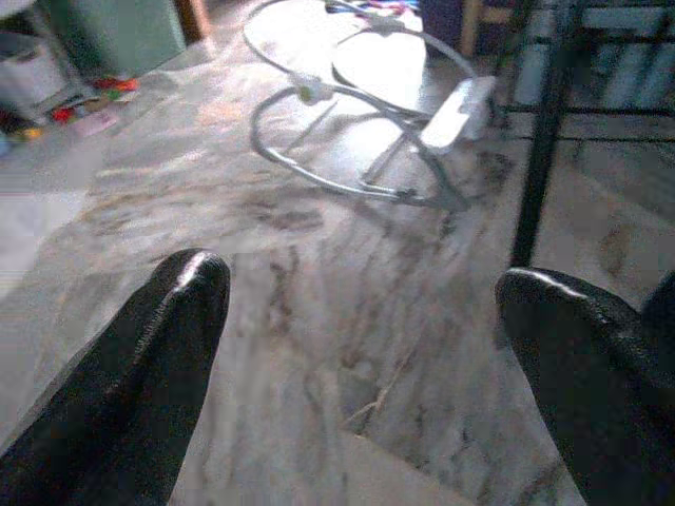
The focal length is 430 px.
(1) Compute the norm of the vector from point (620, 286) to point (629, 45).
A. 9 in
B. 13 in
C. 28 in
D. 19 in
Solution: C.
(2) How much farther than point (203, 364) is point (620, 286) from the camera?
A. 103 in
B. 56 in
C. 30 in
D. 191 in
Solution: C.
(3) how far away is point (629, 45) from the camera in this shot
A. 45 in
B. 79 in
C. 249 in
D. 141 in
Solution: A.
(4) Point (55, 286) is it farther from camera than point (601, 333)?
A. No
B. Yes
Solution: B.
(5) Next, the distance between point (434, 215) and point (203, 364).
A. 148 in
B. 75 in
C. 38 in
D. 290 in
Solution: C.
